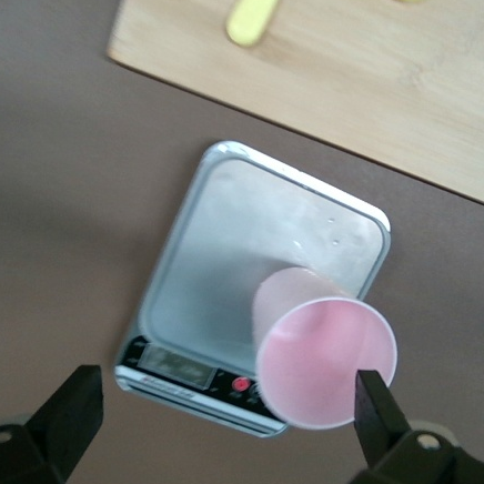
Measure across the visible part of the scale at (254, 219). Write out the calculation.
Real size ≈ 20.3 cm
Opposite edges: (202, 416), (307, 175)
Size in the image = √((307 - 202)² + (416 - 175)²) = 263 px
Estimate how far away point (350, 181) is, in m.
0.328
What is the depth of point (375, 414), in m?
0.124
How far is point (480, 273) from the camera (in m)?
0.353
